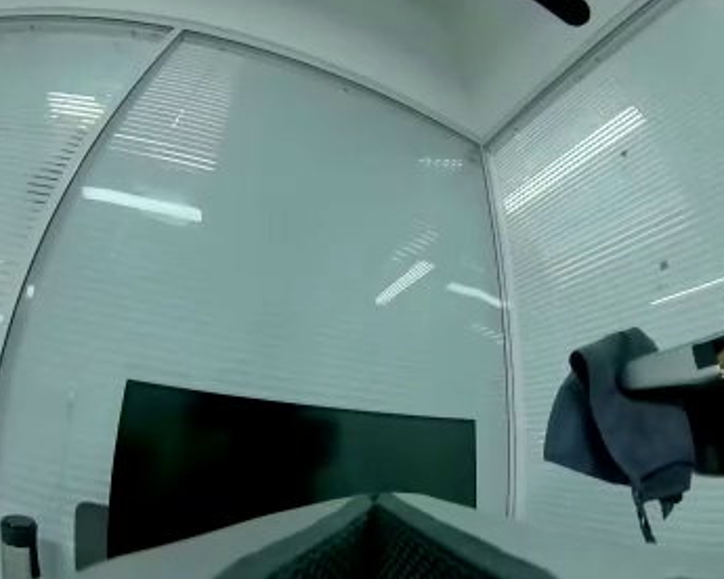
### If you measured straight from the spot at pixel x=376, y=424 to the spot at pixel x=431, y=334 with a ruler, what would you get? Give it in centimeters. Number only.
41.4

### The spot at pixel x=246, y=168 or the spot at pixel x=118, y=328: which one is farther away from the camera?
spot at pixel x=246, y=168

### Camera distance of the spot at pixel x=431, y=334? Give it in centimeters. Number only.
86.5

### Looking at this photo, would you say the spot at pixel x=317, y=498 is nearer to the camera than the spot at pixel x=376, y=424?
Yes.

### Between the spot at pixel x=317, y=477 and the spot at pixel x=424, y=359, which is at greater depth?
spot at pixel x=424, y=359

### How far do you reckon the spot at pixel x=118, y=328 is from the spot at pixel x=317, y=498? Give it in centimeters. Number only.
51.5

